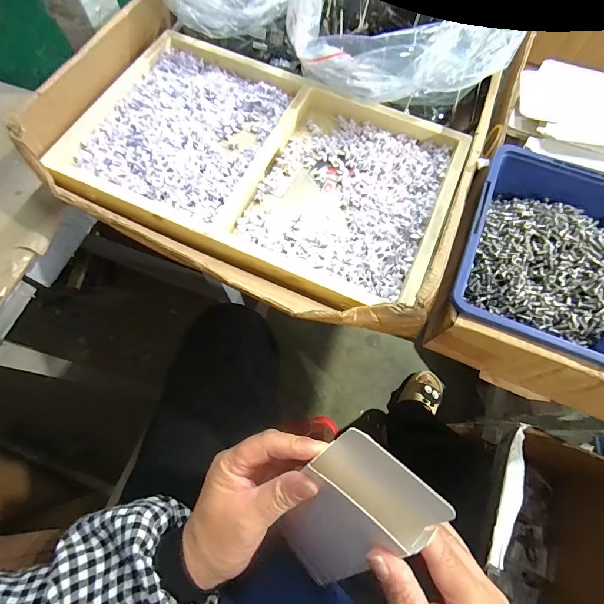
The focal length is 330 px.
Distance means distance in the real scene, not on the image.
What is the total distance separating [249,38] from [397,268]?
268 millimetres

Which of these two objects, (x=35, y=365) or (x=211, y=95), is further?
(x=35, y=365)

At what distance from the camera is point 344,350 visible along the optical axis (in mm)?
1009

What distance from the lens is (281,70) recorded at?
0.324m

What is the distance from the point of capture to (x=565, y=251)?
23.6 centimetres

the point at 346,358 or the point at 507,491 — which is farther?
the point at 346,358

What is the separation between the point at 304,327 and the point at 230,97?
28.17 inches

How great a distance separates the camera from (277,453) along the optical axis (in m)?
0.223

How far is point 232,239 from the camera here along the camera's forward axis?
267mm

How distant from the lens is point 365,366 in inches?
39.68

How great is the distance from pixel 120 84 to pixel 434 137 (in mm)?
297

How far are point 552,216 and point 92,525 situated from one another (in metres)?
0.394

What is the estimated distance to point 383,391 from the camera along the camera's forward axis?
988 millimetres

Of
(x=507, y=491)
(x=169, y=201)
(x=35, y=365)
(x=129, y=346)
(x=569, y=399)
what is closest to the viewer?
(x=569, y=399)

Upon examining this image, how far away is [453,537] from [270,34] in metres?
0.445

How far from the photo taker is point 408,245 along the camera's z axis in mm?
274

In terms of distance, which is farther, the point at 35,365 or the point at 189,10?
the point at 35,365

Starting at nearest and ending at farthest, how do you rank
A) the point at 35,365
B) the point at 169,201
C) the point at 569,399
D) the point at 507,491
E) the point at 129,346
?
1. the point at 569,399
2. the point at 169,201
3. the point at 35,365
4. the point at 507,491
5. the point at 129,346

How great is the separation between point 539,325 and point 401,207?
13.5cm

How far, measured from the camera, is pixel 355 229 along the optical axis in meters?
0.280

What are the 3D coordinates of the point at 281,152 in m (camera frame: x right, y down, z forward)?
(-0.019, -0.138, 0.307)

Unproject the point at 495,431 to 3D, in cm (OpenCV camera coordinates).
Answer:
(37.7, 25.2, 64.9)

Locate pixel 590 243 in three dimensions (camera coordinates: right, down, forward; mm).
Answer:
(202, -41, 234)
